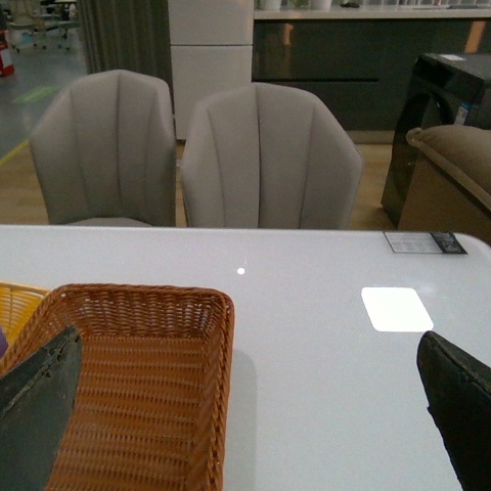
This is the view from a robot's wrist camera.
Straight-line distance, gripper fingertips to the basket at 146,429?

roughly 379 mm

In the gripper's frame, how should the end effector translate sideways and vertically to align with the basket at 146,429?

82 mm left; 310 mm down

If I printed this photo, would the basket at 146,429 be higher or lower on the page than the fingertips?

lower

